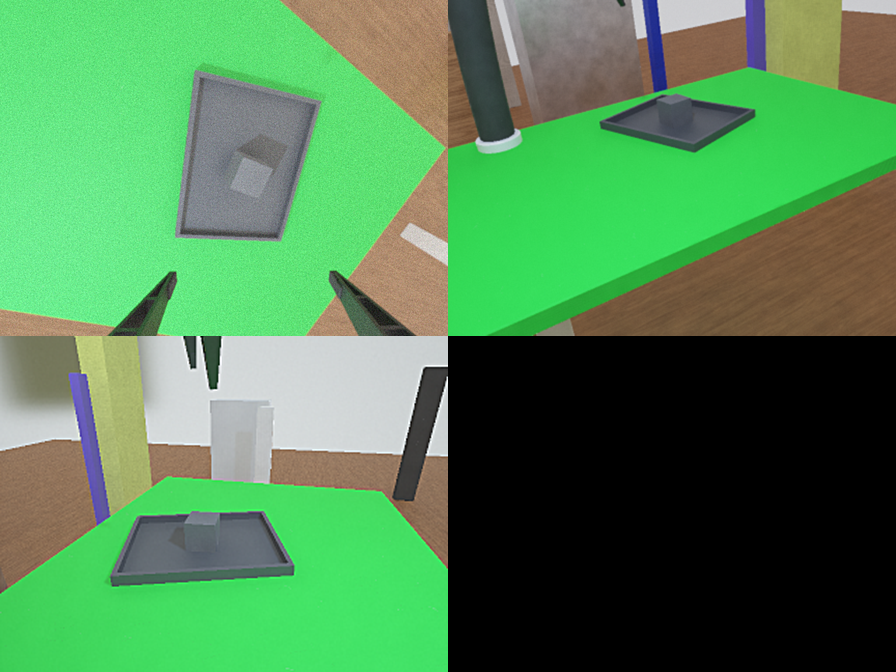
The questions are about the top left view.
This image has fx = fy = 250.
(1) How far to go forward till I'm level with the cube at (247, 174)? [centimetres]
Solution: Something like 21.8 centimetres.
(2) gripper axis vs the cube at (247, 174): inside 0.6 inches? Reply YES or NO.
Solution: NO.
